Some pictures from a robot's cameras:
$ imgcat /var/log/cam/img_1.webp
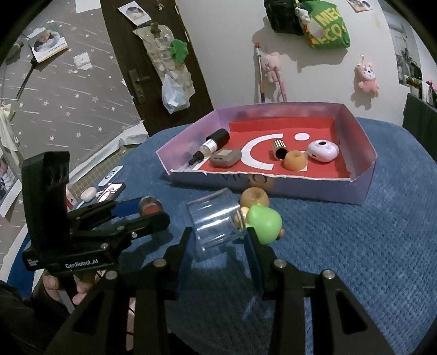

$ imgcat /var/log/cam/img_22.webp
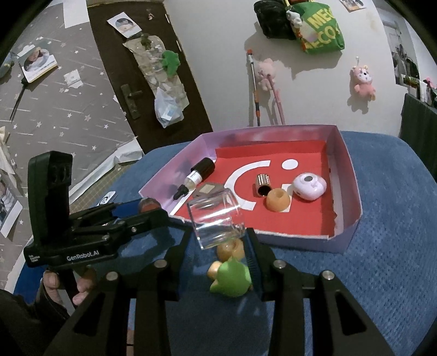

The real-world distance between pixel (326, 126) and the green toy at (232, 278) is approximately 0.30 meters.
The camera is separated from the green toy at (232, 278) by 0.15 meters.
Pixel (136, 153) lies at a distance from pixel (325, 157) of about 0.97 meters.
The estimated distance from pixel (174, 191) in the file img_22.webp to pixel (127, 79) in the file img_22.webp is 1.02 meters.
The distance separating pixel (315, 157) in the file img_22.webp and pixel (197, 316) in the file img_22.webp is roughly 0.32 meters.
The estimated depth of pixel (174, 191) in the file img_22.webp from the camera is 0.34 meters.
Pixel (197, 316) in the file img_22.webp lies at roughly 0.15 meters from the camera.
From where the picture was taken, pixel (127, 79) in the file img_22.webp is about 0.81 meters away.
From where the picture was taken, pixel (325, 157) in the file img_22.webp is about 0.27 meters away.
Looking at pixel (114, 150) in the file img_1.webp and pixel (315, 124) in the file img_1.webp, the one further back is pixel (114, 150) in the file img_1.webp.
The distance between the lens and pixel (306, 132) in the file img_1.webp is 0.31 meters.
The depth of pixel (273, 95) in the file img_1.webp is 1.19 meters.
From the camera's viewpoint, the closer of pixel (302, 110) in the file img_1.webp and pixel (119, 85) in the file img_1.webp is pixel (302, 110) in the file img_1.webp.
